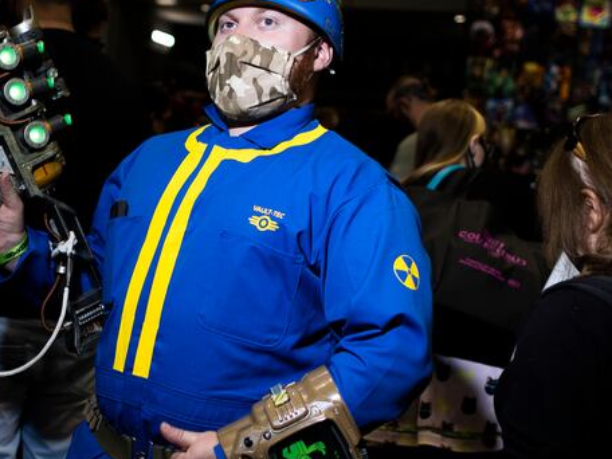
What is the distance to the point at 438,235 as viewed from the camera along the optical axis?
2.61 meters

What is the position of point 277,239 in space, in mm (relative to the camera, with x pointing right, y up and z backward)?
(-51, -18, -1440)

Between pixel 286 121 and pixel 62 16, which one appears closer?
pixel 286 121

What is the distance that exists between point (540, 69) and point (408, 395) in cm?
584

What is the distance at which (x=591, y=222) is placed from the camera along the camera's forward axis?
1.54m

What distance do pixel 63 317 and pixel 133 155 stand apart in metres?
0.40

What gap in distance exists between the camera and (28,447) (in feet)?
7.52

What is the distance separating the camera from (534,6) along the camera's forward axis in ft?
22.2

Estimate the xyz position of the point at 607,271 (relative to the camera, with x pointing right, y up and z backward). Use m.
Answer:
(0.53, -0.07, -1.46)

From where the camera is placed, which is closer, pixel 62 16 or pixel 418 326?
pixel 418 326

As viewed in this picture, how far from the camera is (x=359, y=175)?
4.84ft

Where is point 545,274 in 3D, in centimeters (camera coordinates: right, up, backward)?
(74, -14, -257)

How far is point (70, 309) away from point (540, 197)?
3.18 ft

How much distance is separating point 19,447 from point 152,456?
4.38 ft

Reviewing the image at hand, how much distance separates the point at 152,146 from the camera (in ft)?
5.65

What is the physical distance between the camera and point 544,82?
672 centimetres

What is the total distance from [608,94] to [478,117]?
3.88 metres

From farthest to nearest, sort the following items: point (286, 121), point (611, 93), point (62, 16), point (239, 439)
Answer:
1. point (611, 93)
2. point (62, 16)
3. point (286, 121)
4. point (239, 439)

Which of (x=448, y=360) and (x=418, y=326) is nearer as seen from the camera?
(x=418, y=326)

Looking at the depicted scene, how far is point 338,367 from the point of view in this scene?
4.32 feet

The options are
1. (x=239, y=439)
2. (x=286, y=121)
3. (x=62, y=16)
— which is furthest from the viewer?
(x=62, y=16)

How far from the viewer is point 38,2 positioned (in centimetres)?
232

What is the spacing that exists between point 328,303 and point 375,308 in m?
0.11
